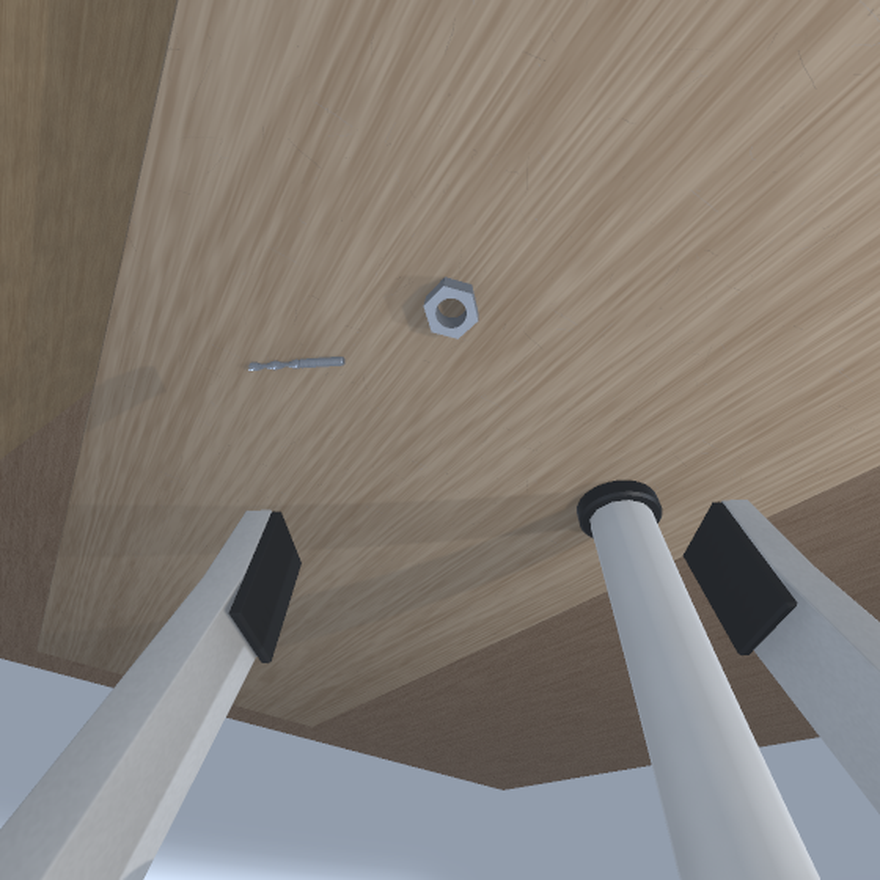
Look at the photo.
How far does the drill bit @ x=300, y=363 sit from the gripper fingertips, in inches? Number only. 12.8
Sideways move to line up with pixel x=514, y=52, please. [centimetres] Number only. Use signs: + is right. 3.3
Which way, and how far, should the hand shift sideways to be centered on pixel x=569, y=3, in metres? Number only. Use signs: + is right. 0.060
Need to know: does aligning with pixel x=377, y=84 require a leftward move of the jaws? Yes
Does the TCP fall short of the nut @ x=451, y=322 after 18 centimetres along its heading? Yes
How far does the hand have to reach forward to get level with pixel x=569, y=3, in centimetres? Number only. 26.3
